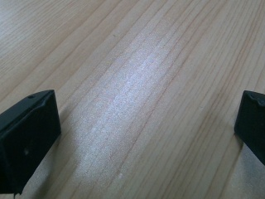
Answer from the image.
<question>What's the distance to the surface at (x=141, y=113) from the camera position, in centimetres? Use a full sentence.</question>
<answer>The surface at (x=141, y=113) sits 10.1 centimetres from the camera.</answer>
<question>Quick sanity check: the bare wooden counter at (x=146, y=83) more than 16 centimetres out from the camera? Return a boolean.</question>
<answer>false</answer>
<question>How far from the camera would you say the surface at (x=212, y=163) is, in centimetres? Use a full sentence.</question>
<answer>The surface at (x=212, y=163) has a depth from the camera of 9.0 centimetres.</answer>
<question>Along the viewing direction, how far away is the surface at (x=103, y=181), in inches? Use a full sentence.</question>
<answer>The surface at (x=103, y=181) is at a depth of 3.4 inches.</answer>
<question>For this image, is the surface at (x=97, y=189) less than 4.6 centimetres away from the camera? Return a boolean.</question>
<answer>false</answer>
